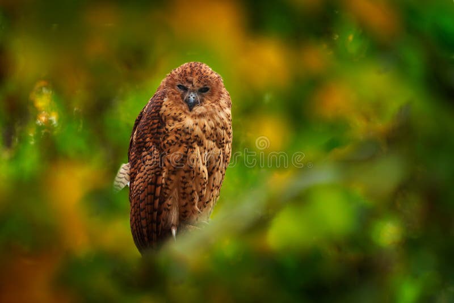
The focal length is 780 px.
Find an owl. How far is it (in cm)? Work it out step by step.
Pixel: (177, 155)
Edges: (150, 247), (202, 63)
Size in pixels = sqrt((202 - 150)^2 + (247 - 63)^2) = 191 px
Physical size: about 50.0 cm
Distance from the camera = focal length * physical size / size in pixels = 780 * 50.0 / 191 = 204.2 cm
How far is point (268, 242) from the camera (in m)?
0.961
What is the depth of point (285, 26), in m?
1.096
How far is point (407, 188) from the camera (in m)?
0.966
